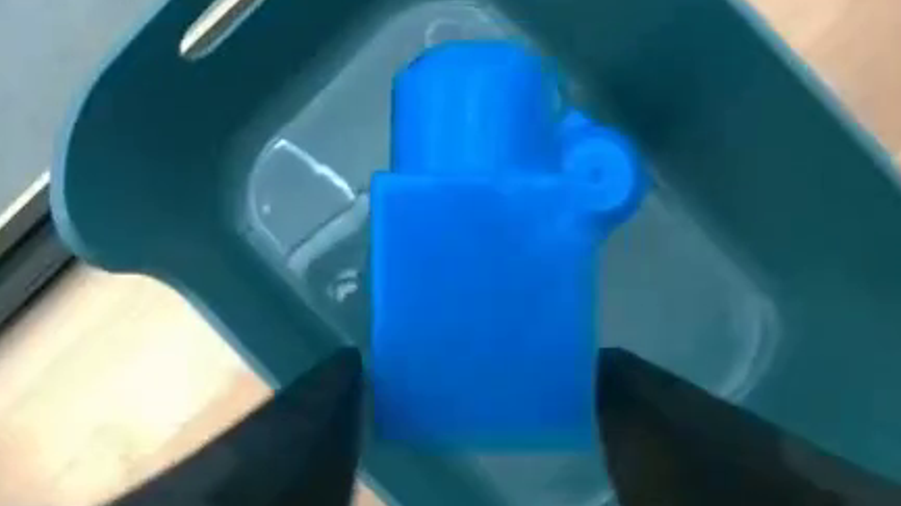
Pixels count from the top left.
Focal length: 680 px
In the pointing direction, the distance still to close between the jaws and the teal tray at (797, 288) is 10 centimetres.
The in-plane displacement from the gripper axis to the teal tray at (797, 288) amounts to 11 centimetres to the right and 2 centimetres down.
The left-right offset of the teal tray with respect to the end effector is 11 centimetres to the right.
